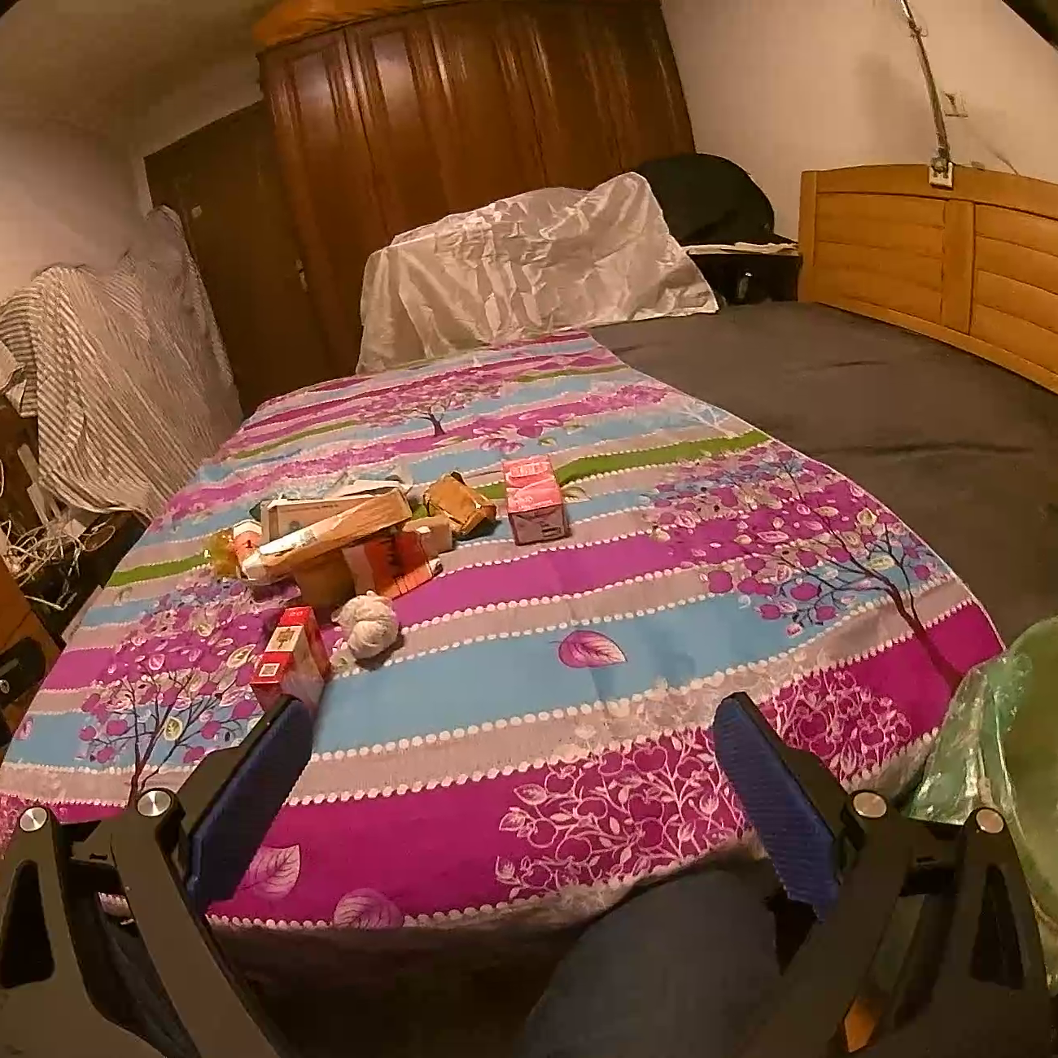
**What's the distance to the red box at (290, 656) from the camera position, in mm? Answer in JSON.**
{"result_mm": 313}

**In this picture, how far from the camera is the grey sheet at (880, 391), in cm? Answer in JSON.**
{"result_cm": 70.7}

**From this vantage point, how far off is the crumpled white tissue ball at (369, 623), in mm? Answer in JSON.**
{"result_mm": 376}

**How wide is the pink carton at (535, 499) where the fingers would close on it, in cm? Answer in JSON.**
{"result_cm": 5.7}

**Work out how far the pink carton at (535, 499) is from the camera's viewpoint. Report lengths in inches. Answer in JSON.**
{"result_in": 19.9}

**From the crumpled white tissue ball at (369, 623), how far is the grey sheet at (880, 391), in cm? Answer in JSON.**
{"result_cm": 92.9}

